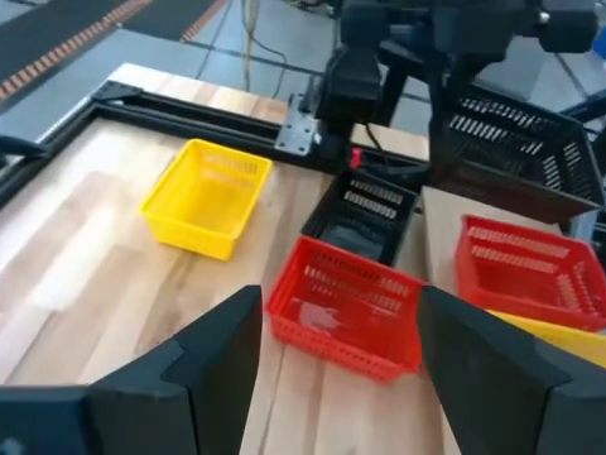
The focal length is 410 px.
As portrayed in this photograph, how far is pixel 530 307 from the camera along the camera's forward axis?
1.294ft

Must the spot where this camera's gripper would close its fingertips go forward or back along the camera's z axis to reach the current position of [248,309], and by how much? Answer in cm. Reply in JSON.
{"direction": "back", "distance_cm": 2.0}

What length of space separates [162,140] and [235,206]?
0.175 meters

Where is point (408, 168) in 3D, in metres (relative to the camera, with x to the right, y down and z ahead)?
(0.161, -0.089, 0.623)

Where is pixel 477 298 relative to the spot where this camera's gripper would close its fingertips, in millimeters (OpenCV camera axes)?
(165, 51, 297)

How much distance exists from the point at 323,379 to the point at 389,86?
0.807m

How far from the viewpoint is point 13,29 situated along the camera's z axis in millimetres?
2491

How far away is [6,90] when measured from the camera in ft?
6.802

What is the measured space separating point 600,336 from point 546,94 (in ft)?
11.509

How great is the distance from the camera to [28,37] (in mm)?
2466

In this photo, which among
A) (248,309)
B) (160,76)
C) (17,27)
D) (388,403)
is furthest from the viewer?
(17,27)

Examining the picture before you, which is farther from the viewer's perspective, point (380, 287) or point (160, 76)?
point (160, 76)

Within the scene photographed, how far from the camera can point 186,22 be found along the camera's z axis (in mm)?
3012

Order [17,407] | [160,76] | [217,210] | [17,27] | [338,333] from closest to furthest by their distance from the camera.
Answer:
[17,407] → [338,333] → [217,210] → [160,76] → [17,27]

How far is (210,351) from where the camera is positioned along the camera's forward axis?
68mm

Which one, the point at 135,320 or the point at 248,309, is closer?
the point at 248,309

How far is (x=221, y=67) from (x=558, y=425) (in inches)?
109.95

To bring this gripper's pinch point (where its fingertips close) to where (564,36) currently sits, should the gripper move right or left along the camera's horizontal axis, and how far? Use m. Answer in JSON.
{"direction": "right", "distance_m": 0.179}

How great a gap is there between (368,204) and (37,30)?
2.874 m

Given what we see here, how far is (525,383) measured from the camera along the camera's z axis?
62 millimetres

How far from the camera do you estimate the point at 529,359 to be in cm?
6.5

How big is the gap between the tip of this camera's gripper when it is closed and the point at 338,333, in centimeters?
34.7

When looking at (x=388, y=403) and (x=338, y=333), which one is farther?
(x=338, y=333)

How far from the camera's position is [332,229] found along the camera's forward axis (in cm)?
55.4

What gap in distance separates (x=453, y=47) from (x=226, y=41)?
9.647 ft

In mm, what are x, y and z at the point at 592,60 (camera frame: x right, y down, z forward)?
(2848, -1644, 3981)

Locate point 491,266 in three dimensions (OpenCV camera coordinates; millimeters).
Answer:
(232, 47, 499)
